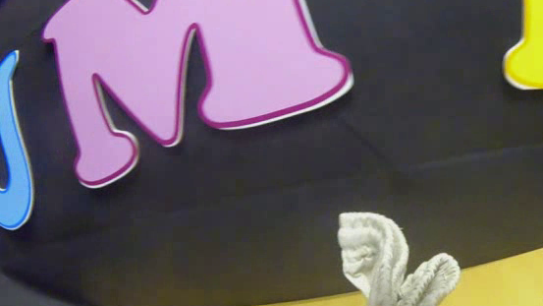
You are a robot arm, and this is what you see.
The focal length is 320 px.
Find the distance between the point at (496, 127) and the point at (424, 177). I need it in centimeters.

12.9 centimeters

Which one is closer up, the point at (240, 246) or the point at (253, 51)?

the point at (253, 51)

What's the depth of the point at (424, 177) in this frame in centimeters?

38.3 centimeters

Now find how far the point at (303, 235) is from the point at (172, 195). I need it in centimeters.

20.8 centimeters

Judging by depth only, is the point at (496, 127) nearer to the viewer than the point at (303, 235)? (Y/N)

Y

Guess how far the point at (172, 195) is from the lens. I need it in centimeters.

45.0 centimeters

